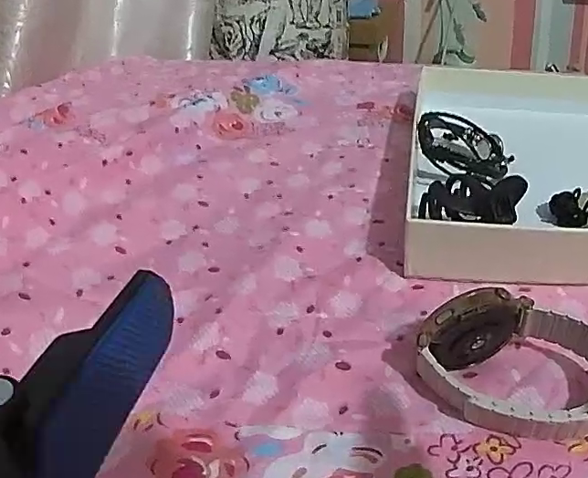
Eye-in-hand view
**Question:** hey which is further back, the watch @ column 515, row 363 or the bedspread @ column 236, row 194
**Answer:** bedspread

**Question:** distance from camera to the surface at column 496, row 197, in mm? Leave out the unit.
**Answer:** 268

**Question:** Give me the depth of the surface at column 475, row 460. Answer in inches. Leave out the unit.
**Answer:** 7.1

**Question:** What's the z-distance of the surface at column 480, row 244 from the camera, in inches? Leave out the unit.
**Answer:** 9.9

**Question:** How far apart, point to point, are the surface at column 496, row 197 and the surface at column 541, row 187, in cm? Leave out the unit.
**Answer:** 8.6

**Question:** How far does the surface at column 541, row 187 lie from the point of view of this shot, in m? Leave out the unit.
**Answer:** 0.333

